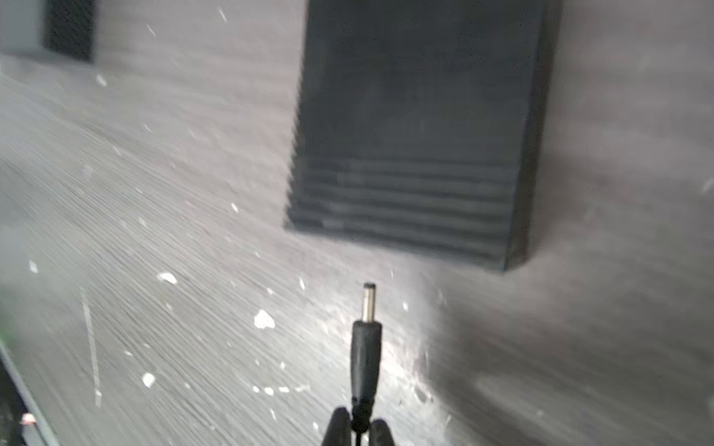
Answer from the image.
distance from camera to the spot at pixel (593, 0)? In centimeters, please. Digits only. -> 8.8
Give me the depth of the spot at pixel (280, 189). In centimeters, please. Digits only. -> 14.6
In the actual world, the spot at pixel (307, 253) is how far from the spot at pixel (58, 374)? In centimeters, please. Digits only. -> 27.1
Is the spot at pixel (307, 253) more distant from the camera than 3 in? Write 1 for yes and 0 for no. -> 1
